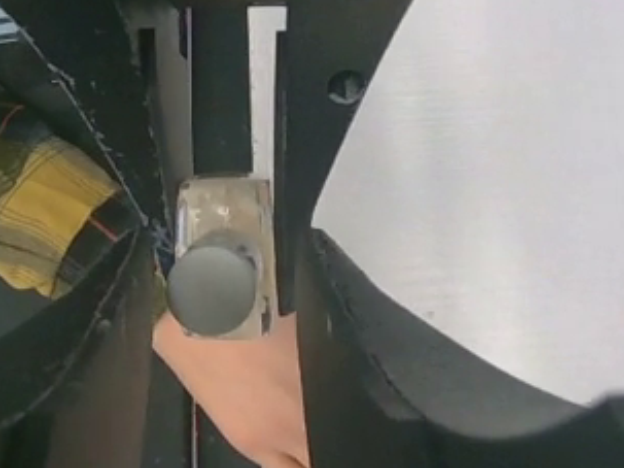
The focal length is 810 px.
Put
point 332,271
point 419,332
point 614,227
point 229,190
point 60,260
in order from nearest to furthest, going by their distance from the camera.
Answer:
point 419,332
point 332,271
point 229,190
point 60,260
point 614,227

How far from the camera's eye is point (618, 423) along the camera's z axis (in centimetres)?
3.6

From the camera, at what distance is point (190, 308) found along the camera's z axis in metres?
0.145

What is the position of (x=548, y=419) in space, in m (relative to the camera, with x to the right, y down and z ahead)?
(0.020, 0.016, 0.073)

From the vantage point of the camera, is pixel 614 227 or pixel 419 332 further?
pixel 614 227

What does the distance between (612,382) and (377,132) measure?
168 millimetres

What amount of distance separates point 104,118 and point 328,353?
8.4 cm

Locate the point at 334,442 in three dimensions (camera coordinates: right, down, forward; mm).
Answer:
(2, 24, 97)

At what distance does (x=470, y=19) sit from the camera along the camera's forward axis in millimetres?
444

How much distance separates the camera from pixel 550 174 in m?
0.427

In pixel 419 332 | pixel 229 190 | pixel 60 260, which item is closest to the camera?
pixel 419 332

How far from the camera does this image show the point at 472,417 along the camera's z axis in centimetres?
7.3

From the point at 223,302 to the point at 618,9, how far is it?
368 mm

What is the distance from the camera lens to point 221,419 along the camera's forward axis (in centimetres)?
39.8

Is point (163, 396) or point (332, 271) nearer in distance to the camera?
point (332, 271)

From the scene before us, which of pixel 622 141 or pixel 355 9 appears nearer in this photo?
pixel 355 9

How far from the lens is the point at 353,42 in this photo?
0.472 ft

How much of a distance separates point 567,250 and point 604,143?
5.9 cm

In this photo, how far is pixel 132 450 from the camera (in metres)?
0.119

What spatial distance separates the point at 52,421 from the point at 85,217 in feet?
1.072

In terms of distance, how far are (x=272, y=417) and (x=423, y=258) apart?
0.112 m

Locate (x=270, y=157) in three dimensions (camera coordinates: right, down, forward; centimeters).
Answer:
(-2.3, -4.2, 44.3)

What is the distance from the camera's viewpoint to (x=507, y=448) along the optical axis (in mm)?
44
